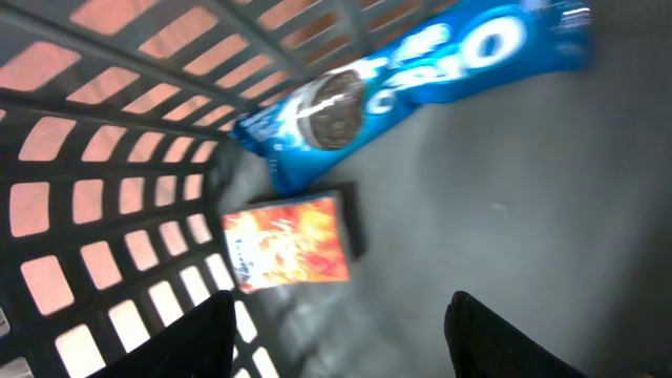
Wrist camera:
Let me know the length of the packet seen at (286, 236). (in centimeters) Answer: 7.4 cm.
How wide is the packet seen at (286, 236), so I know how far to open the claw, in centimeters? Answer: 5.1 cm.
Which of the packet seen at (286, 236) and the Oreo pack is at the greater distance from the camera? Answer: The packet.
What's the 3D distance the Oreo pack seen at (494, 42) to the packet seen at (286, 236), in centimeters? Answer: 15.3 cm.
